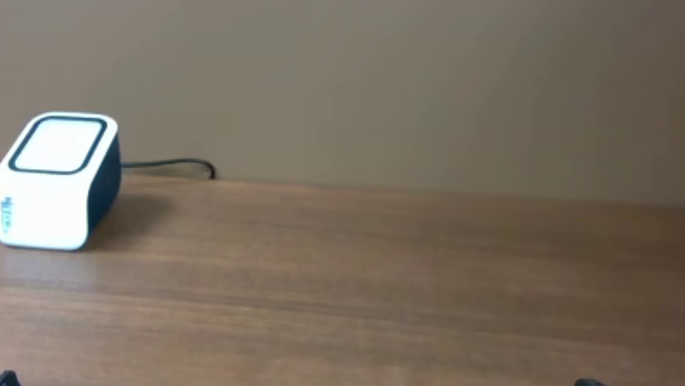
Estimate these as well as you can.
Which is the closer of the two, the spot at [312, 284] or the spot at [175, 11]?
the spot at [312, 284]
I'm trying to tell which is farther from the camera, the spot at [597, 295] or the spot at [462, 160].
the spot at [462, 160]
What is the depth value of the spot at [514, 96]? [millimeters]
611 millimetres
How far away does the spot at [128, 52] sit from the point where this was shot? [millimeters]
579 millimetres
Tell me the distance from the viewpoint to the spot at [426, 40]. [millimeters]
584 millimetres
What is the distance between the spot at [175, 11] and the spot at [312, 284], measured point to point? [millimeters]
316 millimetres
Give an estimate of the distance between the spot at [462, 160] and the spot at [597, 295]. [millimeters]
213 millimetres
